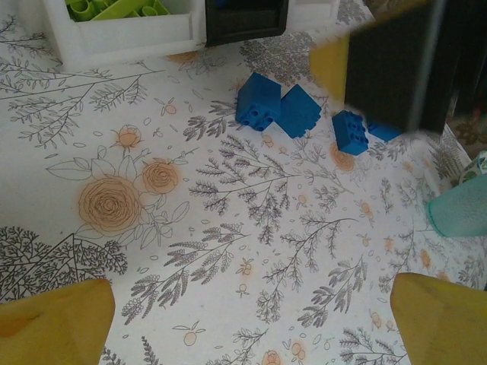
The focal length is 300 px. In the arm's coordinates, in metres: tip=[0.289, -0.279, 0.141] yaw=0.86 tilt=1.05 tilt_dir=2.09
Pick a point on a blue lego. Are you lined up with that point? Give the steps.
Blue lego: pixel (259, 95)
Spot straight below the gripper: (154, 318)
Gap right in the image ≈ 0.060 m
Gap up in the image ≈ 0.186 m
Image right, in the arm's axes = (cos(yaw), sin(yaw)) = (cos(0.86), sin(0.86)) = (0.652, 0.758)
Image up, in the arm's axes = (-sin(yaw), cos(yaw)) = (-0.758, 0.652)
Move = gap right × image right + gap up × image up = 0.060 × (0.652, 0.758) + 0.186 × (-0.758, 0.652) = (-0.102, 0.167) m
Target = tip + move = (0.289, -0.279) + (-0.102, 0.167) = (0.187, -0.112) m
Length of the move = √((-0.102)² + 0.167²) = 0.196 m
Lined up (within 0.02 m)? 0.196 ≥ 0.02, so no
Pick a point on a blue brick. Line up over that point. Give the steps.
Blue brick: pixel (300, 110)
Spot straight below the gripper: (154, 318)
Gap right in the image ≈ 0.108 m
Gap up in the image ≈ 0.189 m
Image right, in the arm's axes = (cos(yaw), sin(yaw)) = (cos(0.86), sin(0.86)) = (0.652, 0.758)
Image up, in the arm's axes = (-sin(yaw), cos(yaw)) = (-0.758, 0.652)
Move = gap right × image right + gap up × image up = 0.108 × (0.652, 0.758) + 0.189 × (-0.758, 0.652) = (-0.073, 0.205) m
Target = tip + move = (0.289, -0.279) + (-0.073, 0.205) = (0.216, -0.074) m
Length of the move = √((-0.073)² + 0.205²) = 0.218 m
Already lined up (within 0.02 m)? 0.218 ≥ 0.02, so no
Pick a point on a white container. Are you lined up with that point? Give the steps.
White container: pixel (87, 45)
Spot straight below the gripper: (154, 318)
Gap right in the image ≈ -0.078 m
Gap up in the image ≈ 0.158 m
Image right, in the arm's axes = (cos(yaw), sin(yaw)) = (cos(0.86), sin(0.86)) = (0.652, 0.758)
Image up, in the arm's axes = (-sin(yaw), cos(yaw)) = (-0.758, 0.652)
Move = gap right × image right + gap up × image up = -0.078 × (0.652, 0.758) + 0.158 × (-0.758, 0.652) = (-0.171, 0.044) m
Target = tip + move = (0.289, -0.279) + (-0.171, 0.044) = (0.118, -0.235) m
Length of the move = √((-0.171)² + 0.044²) = 0.177 m
Lined up (within 0.02 m)? 0.177 ≥ 0.02, so no
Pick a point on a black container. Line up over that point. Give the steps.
Black container: pixel (233, 20)
Spot straight below the gripper: (154, 318)
Gap right in the image ≈ 0.026 m
Gap up in the image ≈ 0.255 m
Image right, in the arm's axes = (cos(yaw), sin(yaw)) = (cos(0.86), sin(0.86)) = (0.652, 0.758)
Image up, in the arm's axes = (-sin(yaw), cos(yaw)) = (-0.758, 0.652)
Move = gap right × image right + gap up × image up = 0.026 × (0.652, 0.758) + 0.255 × (-0.758, 0.652) = (-0.176, 0.186) m
Target = tip + move = (0.289, -0.279) + (-0.176, 0.186) = (0.113, -0.093) m
Length of the move = √((-0.176)² + 0.186²) = 0.256 m
Already lined up (within 0.02 m)? 0.256 ≥ 0.02, so no
